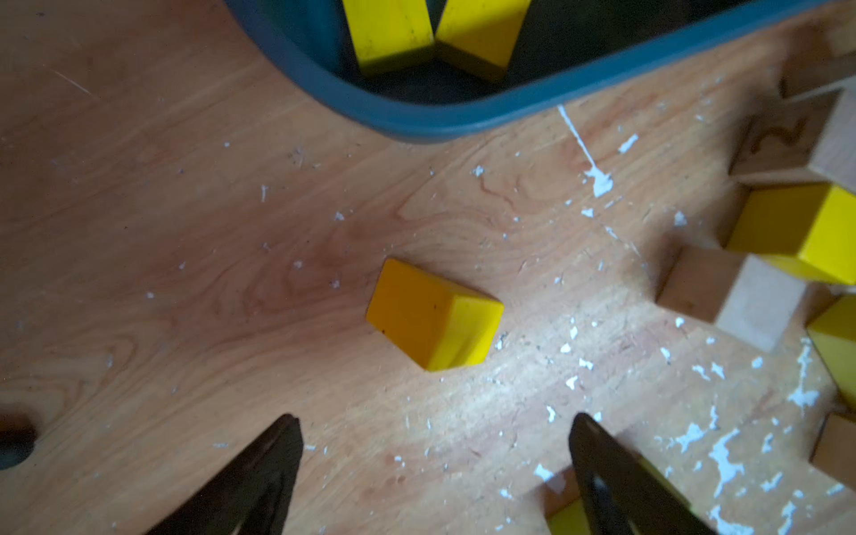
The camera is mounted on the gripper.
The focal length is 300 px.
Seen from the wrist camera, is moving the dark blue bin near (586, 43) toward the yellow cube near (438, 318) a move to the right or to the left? Left
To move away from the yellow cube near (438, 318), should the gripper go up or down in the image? Down
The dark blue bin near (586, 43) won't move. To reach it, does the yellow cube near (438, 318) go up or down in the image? Up
